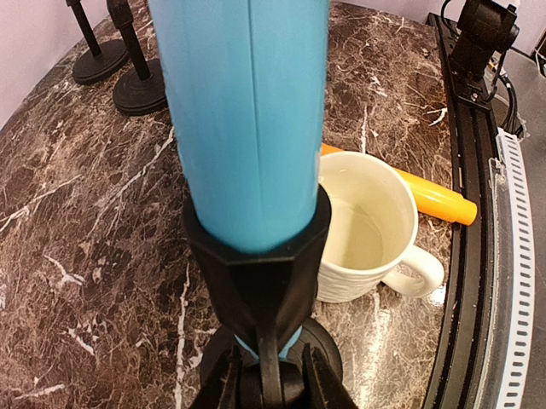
Pixel (x=220, y=240) appears at a camera distance of 2.6 inches.
Pixel (x=79, y=94) appears at a camera distance of 14.9 inches.
Pixel (x=43, y=340) appears at a camera distance of 8.7 inches.
Pixel (x=64, y=99) appears at a camera distance of 14.9 inches.
Pixel (x=276, y=256) appears at a camera distance of 2.5 inches.
Pixel (x=238, y=296) appears at a camera distance of 2.6 inches.
The camera is separated from pixel (x=445, y=97) by 13.7 inches.
Measured point to point, pixel (x=220, y=240) and pixel (x=43, y=340) are 11.8 inches apart.
